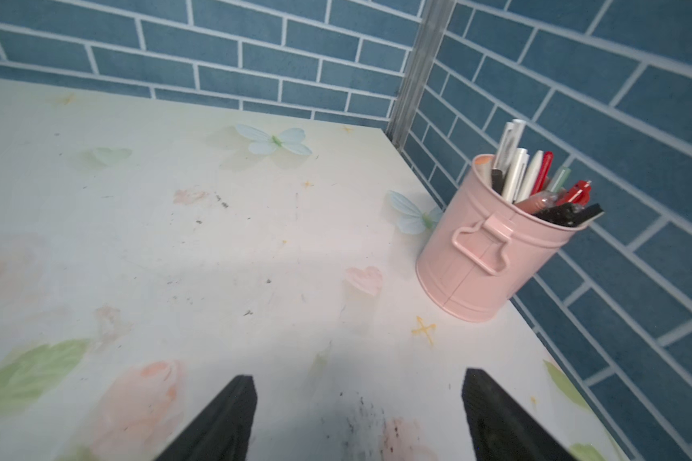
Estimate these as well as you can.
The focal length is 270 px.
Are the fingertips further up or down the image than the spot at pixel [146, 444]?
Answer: up
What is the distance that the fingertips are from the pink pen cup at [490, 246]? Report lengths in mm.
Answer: 160
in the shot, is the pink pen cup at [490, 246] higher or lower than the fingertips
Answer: higher
